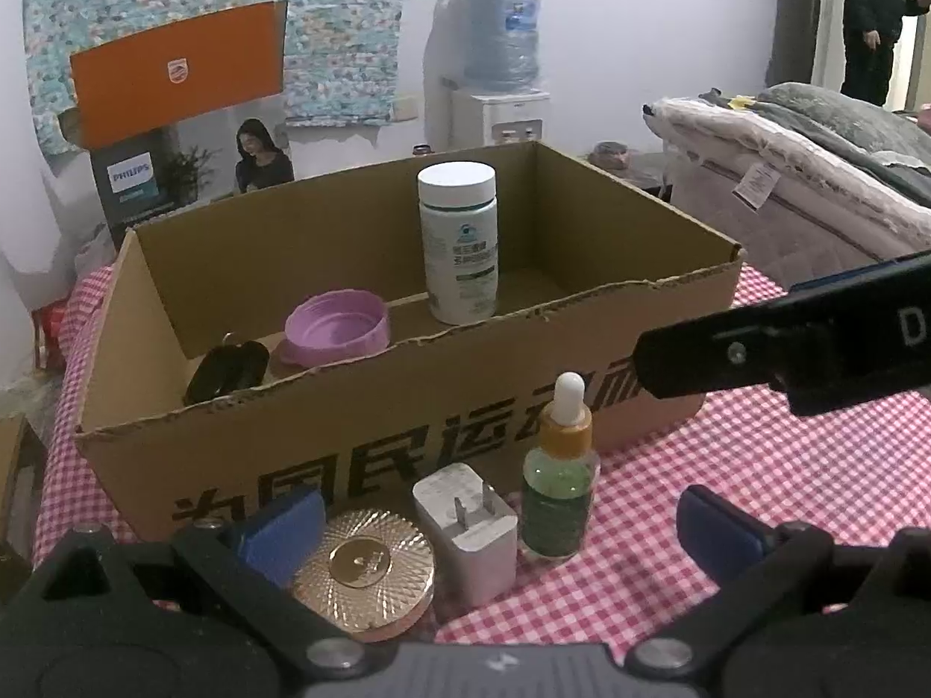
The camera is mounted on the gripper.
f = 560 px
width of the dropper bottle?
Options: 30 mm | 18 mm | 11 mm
30 mm
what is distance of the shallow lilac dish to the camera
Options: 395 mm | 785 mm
395 mm
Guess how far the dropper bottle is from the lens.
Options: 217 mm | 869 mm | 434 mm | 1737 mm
217 mm
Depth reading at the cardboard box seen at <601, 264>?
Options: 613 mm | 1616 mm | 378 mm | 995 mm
378 mm
